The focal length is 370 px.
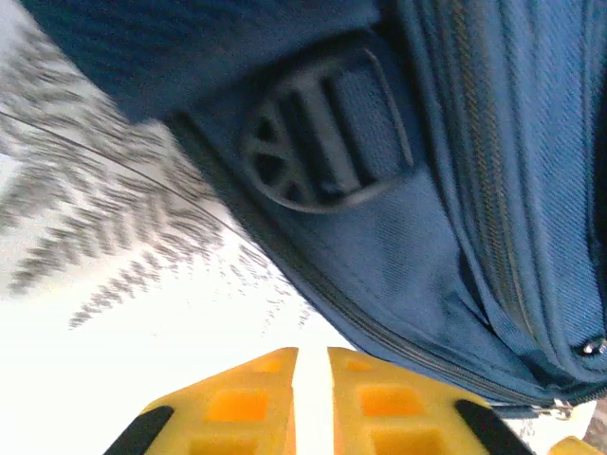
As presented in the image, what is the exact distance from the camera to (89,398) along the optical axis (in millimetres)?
109

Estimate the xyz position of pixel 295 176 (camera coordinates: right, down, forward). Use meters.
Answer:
(-0.003, -0.012, 0.086)

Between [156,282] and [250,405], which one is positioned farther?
[156,282]

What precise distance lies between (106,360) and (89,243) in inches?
1.45

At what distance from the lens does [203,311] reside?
128 mm

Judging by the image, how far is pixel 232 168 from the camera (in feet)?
0.30

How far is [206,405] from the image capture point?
65mm

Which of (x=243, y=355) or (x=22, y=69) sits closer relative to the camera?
(x=22, y=69)

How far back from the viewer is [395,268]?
11.1 cm

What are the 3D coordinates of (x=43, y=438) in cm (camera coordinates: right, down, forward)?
(-7.5, 6.0, 10.4)

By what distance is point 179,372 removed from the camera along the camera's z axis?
0.13 m

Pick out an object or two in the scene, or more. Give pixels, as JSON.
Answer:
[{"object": "strap buckle", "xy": [313, 133]}]

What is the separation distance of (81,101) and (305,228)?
0.07 metres

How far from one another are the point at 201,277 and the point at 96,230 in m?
0.04

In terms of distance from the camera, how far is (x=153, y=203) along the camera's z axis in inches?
4.36

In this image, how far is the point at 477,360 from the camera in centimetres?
14.7

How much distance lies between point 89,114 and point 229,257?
0.06m

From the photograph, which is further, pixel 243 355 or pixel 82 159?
pixel 243 355
